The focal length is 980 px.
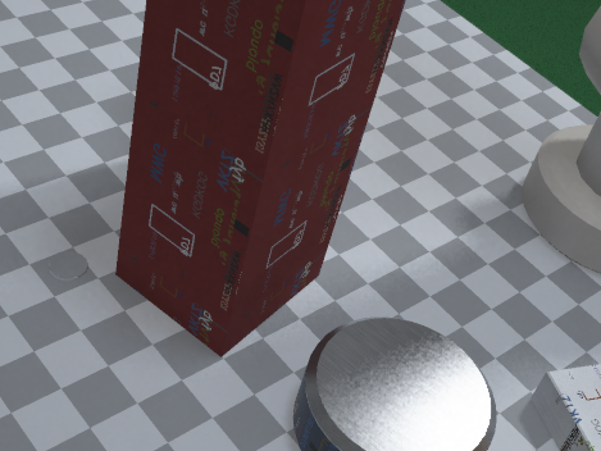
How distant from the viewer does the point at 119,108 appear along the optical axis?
0.574 meters

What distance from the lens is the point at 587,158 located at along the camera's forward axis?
1.811 ft

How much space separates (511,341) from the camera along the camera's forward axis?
1.653 feet

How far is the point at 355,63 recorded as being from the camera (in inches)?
15.39

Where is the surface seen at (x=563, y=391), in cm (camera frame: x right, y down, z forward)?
(12.1, 7.7, 45.6)

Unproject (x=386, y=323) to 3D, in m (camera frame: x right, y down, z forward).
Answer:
(0.039, 0.044, 0.447)

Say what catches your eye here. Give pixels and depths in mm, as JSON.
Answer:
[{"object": "box", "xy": [260, 64], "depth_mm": 354}, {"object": "can", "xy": [394, 415], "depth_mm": 411}]

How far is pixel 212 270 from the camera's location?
0.431m

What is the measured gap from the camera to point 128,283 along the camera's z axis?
0.477 meters

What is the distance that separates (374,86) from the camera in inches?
16.61

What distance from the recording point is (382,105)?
2.063ft
